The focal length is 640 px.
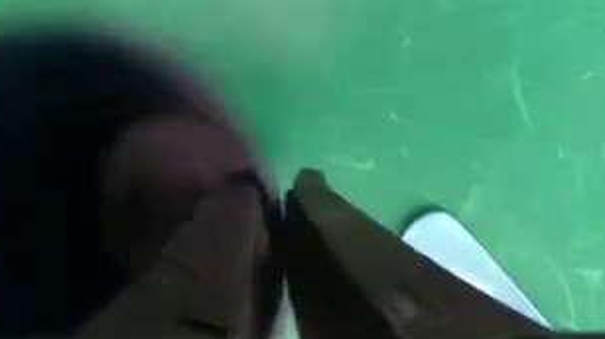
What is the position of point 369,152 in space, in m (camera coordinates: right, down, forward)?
(0.021, -0.006, 0.209)

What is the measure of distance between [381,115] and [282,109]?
0.104 feet

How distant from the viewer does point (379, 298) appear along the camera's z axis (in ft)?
0.222

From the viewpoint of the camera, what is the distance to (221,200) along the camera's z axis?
0.299 ft

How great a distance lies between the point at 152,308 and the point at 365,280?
2.3 centimetres

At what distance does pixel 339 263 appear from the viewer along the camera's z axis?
75mm

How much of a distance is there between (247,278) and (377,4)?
5.91 inches

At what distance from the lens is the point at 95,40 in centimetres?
20.9

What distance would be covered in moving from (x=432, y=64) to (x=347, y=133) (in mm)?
34

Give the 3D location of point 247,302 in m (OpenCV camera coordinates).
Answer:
(-0.006, 0.014, 0.069)

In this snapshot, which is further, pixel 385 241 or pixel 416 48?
pixel 416 48

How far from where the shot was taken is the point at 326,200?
0.308 ft

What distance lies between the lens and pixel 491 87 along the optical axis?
0.206m

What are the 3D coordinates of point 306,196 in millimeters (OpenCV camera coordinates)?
(0, 4, 95)

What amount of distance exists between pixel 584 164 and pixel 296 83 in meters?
0.092

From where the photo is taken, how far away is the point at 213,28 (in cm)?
20.8

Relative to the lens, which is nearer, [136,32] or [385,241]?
[385,241]

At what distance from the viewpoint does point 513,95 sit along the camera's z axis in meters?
0.206

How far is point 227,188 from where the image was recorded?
96 millimetres

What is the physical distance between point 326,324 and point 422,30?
0.468ft

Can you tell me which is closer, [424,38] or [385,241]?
[385,241]
